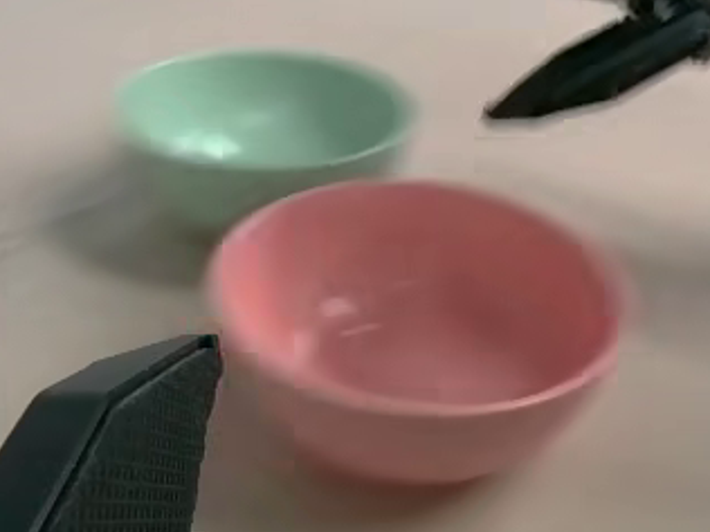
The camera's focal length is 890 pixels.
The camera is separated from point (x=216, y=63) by 45.5 centimeters.
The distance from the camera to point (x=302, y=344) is 31.8 centimeters.
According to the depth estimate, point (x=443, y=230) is 33.8 centimeters from the camera.
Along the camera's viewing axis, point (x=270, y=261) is 31.9 centimeters out.
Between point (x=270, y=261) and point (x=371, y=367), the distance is 5.2 centimeters.
